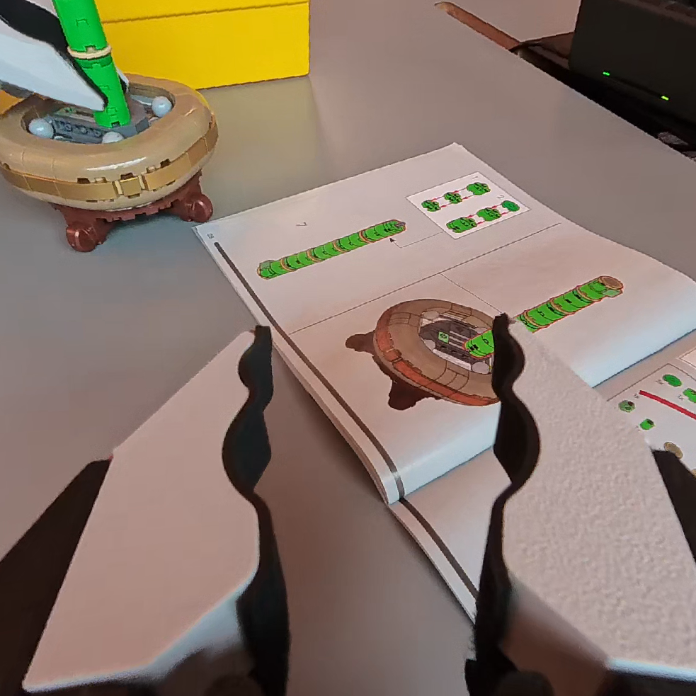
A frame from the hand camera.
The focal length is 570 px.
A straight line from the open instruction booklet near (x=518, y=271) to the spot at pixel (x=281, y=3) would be 270 millimeters long.
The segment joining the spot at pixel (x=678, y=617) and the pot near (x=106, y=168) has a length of 268 millimeters.
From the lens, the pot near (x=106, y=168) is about 262 millimeters away.
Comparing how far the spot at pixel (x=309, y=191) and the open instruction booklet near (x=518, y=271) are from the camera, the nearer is the open instruction booklet near (x=518, y=271).
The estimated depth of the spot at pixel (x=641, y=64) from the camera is 398 millimeters.
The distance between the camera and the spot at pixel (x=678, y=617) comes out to 63 millimeters.
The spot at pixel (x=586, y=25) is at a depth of 422 millimeters.
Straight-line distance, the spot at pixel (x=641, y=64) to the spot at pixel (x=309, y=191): 260 millimeters.
